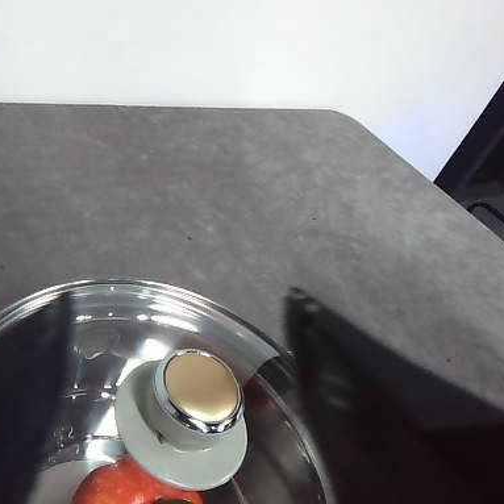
> Could you tell me the side and height adjustment to line the gripper up with the knob located at (198, 394)?
8 mm right, 115 mm down
> How far away is the lid located at (146, 386) from the hand's fingertips?
175 mm
> what's the forward distance to the knob located at (198, 394) from the fingertips along the approach axis
113 mm
